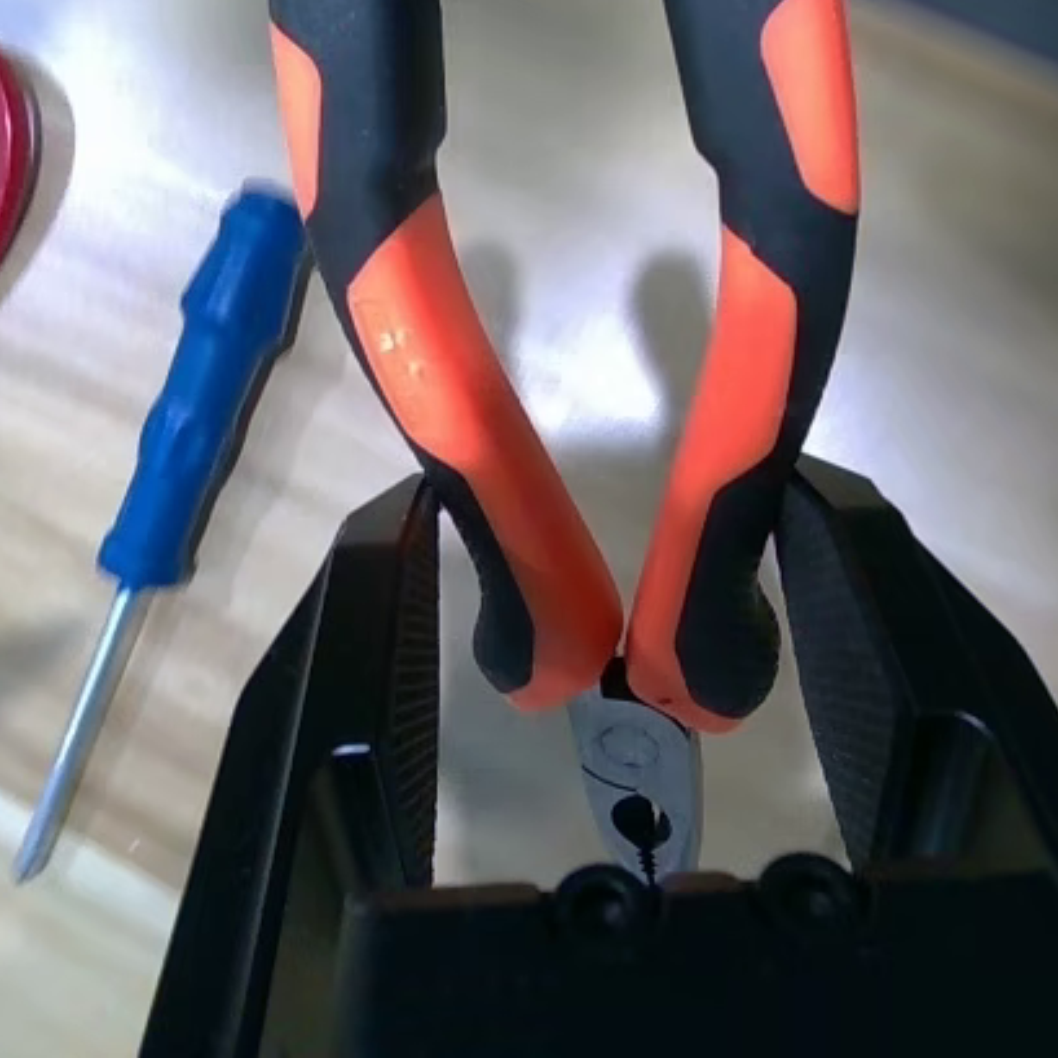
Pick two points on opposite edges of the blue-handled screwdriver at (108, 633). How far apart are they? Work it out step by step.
True size ≈ 16.5 cm
Edge pixels: (14, 870), (283, 198)
Size in pixels = sqrt((283 - 14)^2 + (870 - 198)^2) = 724 px
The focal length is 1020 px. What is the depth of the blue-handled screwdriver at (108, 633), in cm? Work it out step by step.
Depth = focal length * true size / size in pixels = 1020 * 16.5 / 724 = 23.2 cm
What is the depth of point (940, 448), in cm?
23.3
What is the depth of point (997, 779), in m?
0.079
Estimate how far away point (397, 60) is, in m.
0.093
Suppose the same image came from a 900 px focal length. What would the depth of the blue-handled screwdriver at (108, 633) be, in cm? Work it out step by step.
Depth = focal length * true size / size in pixels = 900 * 16.5 / 724 = 20.5 cm
